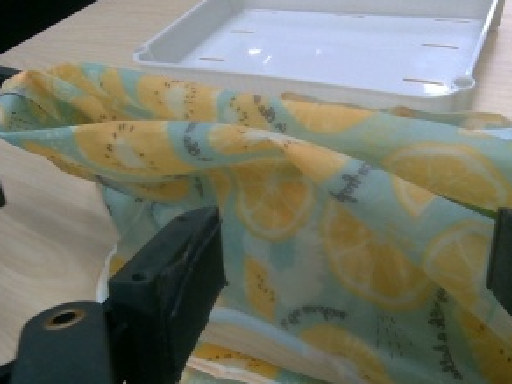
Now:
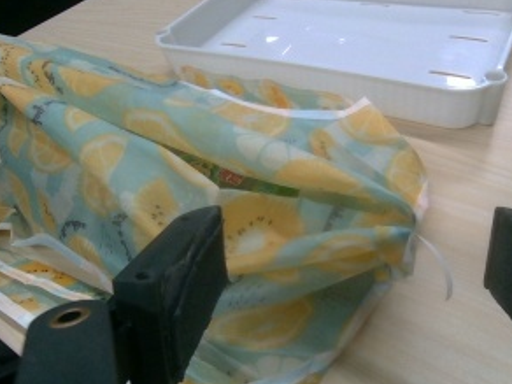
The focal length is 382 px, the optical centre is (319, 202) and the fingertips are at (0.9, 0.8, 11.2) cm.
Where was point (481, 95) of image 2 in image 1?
[451, 101]
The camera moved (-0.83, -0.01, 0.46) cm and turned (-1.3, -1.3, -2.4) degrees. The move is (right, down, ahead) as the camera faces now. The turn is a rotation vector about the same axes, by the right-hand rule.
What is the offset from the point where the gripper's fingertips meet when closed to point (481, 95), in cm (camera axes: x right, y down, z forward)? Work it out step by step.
Same point in image 1: (451, 101)
Lens distortion: small
Without the rotation = (451, 101) rotated by (1.3, 1.3, 2.4) degrees = (466, 97)
Disparity in x = 466 - 481 = -15 px
Pixels from centre = 466 - 319 = 147 px
Depth = (focal length * move right - pixels from centre * move ahead) / disparity = (382 * (-0.83) - 147 * 0.46) / (-15) = (-317.06 - 67.62) / (-15) = -384.68 / (-15) = 25.6 cm
Right of the camera = (x - centre x) * depth / focal length = (481 - 319) * 25.6 / 382 = 10.9 cm
Down from the camera = (y - centre y) * depth / focal length = (95 - 202) * 25.6 / 382 = -7.2 cm
From the fingertips = (right, down, depth) - fingertips = (10.9, -7.2, 25.6) - (0.9, 0.8, 11.2) = (10.0, -8.0, 14.4) cm
If I closed now, would that point be between the fingertips? no
